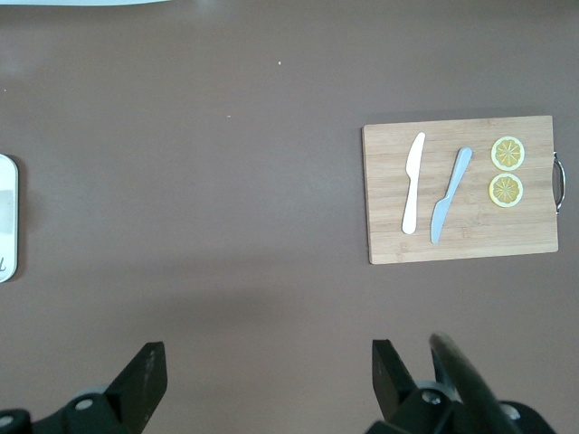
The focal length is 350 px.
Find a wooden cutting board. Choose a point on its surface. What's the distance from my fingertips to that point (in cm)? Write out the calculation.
Where the fingertips would meet: pixel (268, 345), depth: about 16.4 cm
Wooden cutting board: pixel (479, 230), depth: about 59.8 cm
Ahead = object depth - fingertip depth = 59.8 - 16.4 = 43.4 cm
Right of the fingertips: about 33.4 cm
Down from the fingertips: about -4.0 cm
Straight-line distance = sqrt(ahead^2 + right^2 + down^2) = sqrt(43.4^2 + 33.4^2 + (-4.0)^2) = 54.9 cm
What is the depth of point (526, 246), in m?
0.600
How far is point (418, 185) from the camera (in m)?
0.594
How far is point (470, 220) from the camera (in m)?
0.597
